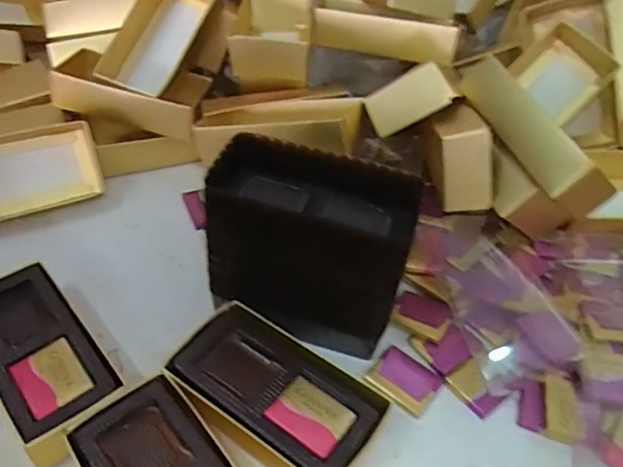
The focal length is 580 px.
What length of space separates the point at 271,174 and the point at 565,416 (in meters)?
0.22

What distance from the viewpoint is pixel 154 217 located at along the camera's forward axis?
1.455 ft

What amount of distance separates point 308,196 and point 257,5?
0.807 feet

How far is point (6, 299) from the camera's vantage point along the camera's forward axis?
34.5 cm

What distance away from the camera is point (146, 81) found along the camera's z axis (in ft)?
1.64

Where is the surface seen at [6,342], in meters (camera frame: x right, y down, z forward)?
(-0.172, 0.062, 0.325)

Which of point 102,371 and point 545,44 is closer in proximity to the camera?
point 102,371

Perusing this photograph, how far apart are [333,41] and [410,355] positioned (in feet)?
0.81

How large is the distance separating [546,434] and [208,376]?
0.649 ft

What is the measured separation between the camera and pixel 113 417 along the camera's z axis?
0.971 ft

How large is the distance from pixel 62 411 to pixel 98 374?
0.090ft

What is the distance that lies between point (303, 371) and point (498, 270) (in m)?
0.17

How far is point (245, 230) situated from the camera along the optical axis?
32.2 cm

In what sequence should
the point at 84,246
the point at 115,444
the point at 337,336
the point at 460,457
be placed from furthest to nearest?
1. the point at 84,246
2. the point at 337,336
3. the point at 460,457
4. the point at 115,444

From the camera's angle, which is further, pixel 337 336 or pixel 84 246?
pixel 84 246

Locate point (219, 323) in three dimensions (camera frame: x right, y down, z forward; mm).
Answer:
(-55, 54, 343)

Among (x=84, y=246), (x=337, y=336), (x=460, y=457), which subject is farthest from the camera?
(x=84, y=246)

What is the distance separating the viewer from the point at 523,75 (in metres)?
0.45

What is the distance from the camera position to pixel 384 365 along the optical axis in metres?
0.36

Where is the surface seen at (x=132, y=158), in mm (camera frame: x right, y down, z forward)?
(-145, -61, 468)

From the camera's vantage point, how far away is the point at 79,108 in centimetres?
46.2

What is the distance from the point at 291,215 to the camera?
1.009 ft

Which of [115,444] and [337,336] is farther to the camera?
[337,336]
